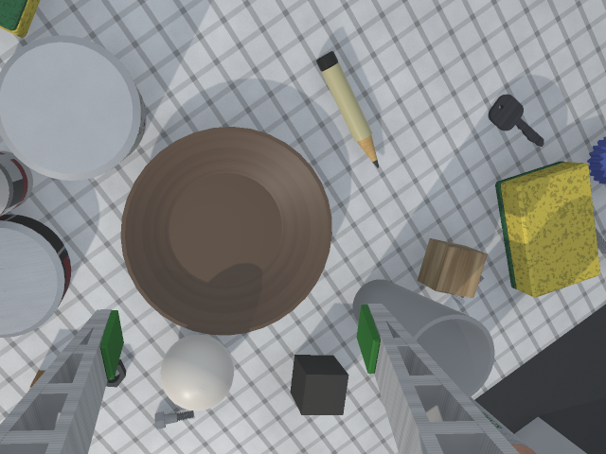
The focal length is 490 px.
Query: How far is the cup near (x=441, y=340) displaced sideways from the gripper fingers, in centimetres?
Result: The horizontal offset in the image from the tool tip to the cup near (x=441, y=340) is 15.5 centimetres to the right.
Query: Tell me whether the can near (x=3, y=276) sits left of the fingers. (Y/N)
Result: Y
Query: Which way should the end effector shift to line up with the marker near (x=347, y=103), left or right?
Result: The marker near (x=347, y=103) is positioned to the gripper's right.
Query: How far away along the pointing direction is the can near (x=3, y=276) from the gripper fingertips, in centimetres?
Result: Measured along the approach axis, the fingertips are short of the can near (x=3, y=276) by 15.9 centimetres.
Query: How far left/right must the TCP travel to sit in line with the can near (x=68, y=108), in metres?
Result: The left/right gap between the gripper fingers and the can near (x=68, y=108) measures 0.086 metres to the left.
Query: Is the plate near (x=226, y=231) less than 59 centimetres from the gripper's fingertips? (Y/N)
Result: Y
